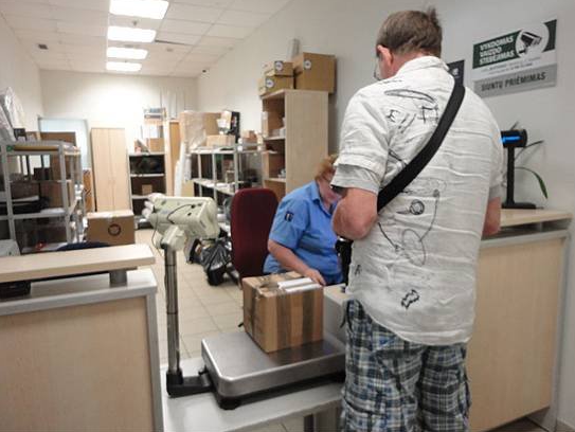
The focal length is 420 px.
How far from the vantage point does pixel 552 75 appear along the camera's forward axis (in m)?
1.97

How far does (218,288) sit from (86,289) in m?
3.46

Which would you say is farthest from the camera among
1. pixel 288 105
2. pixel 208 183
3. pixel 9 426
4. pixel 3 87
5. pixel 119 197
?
pixel 119 197

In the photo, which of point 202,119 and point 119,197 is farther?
point 119,197

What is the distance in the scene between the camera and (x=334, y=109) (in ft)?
12.7

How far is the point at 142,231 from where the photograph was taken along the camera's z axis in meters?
7.91

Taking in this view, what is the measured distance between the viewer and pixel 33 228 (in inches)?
145

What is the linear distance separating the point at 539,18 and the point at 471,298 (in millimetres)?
1665

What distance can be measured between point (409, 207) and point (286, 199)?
3.93 feet

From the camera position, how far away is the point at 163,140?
27.5 feet

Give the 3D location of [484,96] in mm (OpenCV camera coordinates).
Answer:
(1110, -671, 2331)

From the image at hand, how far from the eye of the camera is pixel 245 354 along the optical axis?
133cm

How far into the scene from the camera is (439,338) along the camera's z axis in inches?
41.5

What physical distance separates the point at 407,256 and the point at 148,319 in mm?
669

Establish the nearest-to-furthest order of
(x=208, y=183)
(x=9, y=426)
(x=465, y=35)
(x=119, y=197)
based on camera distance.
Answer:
(x=9, y=426), (x=465, y=35), (x=208, y=183), (x=119, y=197)

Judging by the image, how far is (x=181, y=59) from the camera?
24.0 ft

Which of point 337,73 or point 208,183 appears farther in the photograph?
point 208,183

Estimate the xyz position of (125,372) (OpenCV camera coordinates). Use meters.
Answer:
(-0.41, 0.39, 1.07)

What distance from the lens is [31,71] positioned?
23.3 feet

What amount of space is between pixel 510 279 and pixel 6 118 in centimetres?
414

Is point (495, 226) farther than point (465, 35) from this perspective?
No

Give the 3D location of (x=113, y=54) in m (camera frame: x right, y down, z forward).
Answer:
(-2.82, -2.63, 6.89)

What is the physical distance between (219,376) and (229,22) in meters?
4.99
